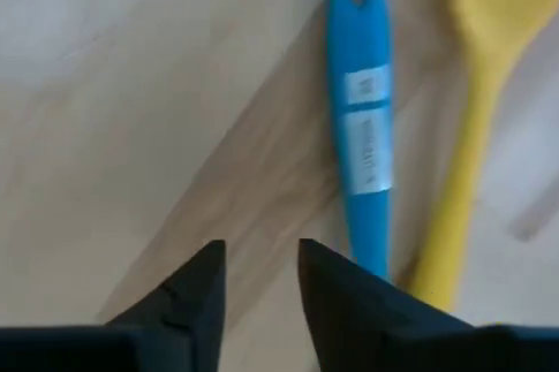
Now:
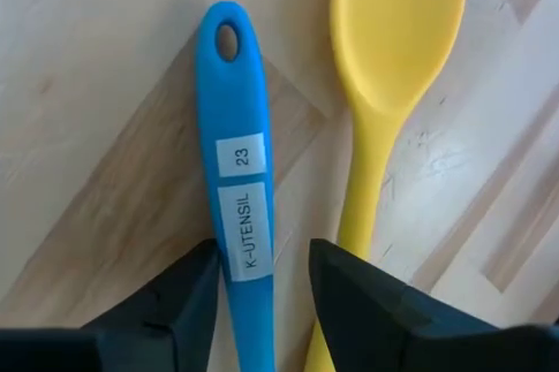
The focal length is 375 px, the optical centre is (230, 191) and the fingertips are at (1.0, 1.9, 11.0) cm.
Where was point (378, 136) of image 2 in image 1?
[491, 69]
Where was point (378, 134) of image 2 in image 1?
[491, 66]
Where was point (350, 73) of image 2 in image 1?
[466, 12]
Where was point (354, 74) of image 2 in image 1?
[469, 13]
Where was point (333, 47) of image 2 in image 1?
out of view
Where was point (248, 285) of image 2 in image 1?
[366, 197]
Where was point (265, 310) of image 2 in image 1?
[381, 221]
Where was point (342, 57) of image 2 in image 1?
[460, 0]
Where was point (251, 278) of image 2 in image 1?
[370, 191]
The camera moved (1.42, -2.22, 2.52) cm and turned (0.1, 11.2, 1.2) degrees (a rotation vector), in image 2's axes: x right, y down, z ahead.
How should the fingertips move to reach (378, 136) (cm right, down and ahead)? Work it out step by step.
Same point in image 1: (491, 69)
Lens distortion: small
With the camera's turn undone = (491, 69) rotated by (-0.1, -11.2, -1.2) degrees = (392, 78)
Shift in y = 78 - 136 = -58 px
Pixels from centre = 78 - 191 = -113 px
Depth = (focal length * move down - pixels from centre * move ahead) / shift = (375 * (-2.22) - (-113) * 2.52) / (-58) = (-832.5 - (-284.76)) / (-58) = -547.74 / (-58) = 9.4 cm
Right of the camera = (x - centre x) * depth / focal length = (378 - 230) * 9.4 / 375 = 3.7 cm
Down from the camera = (y - centre y) * depth / focal length = (136 - 191) * 9.4 / 375 = -1.4 cm
Offset = (right, down, depth) - fingertips = (3.7, -1.4, 9.4) - (1.0, 1.9, 11.0) = (2.7, -3.3, -1.6) cm
Is that point where the fingertips would close? no
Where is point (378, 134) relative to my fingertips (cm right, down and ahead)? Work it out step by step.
Same point in image 1: (491, 66)
Lens distortion: small
With the camera's turn undone = (491, 66) rotated by (-0.1, -11.2, -1.2) degrees = (392, 75)
Shift in y = 75 - 134 = -59 px
Pixels from centre = 75 - 191 = -116 px
Depth = (focal length * move down - pixels from centre * move ahead) / shift = (375 * (-2.22) - (-116) * 2.52) / (-59) = (-832.5 - (-292.32)) / (-59) = -540.18 / (-59) = 9.2 cm
Right of the camera = (x - centre x) * depth / focal length = (378 - 230) * 9.2 / 375 = 3.6 cm
Down from the camera = (y - centre y) * depth / focal length = (134 - 191) * 9.2 / 375 = -1.4 cm
Offset = (right, down, depth) - fingertips = (3.6, -1.4, 9.2) - (1.0, 1.9, 11.0) = (2.6, -3.3, -1.8) cm
Is that point where the fingertips would close? no
